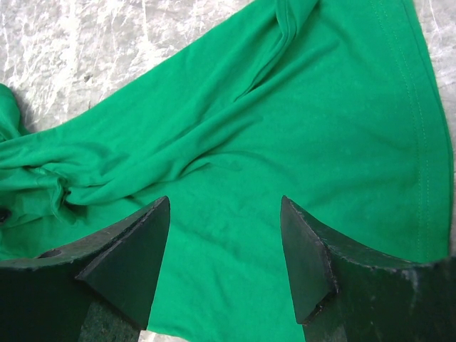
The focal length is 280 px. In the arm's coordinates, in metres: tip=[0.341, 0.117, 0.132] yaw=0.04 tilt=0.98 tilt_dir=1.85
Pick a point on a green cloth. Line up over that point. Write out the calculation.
Green cloth: at (306, 100)
Going straight down, the gripper lands at: (273, 197)
Offset right in the image ≈ 0.032 m
Offset up in the image ≈ 0.090 m
Image right, in the arm's axes = (cos(yaw), sin(yaw)) = (cos(0.04), sin(0.04)) = (0.999, 0.040)
Image up, in the arm's axes = (-sin(yaw), cos(yaw)) = (-0.040, 0.999)
Move = offset right × image right + offset up × image up = 0.032 × (0.999, 0.040) + 0.090 × (-0.040, 0.999) = (0.028, 0.091) m
Goal = tip + move = (0.341, 0.117) + (0.028, 0.091) = (0.369, 0.208) m
Length of the move = √(0.028² + 0.091²) = 0.095 m
Lined up before the move (within 0.02 m)? 0.095 ≥ 0.02, so no
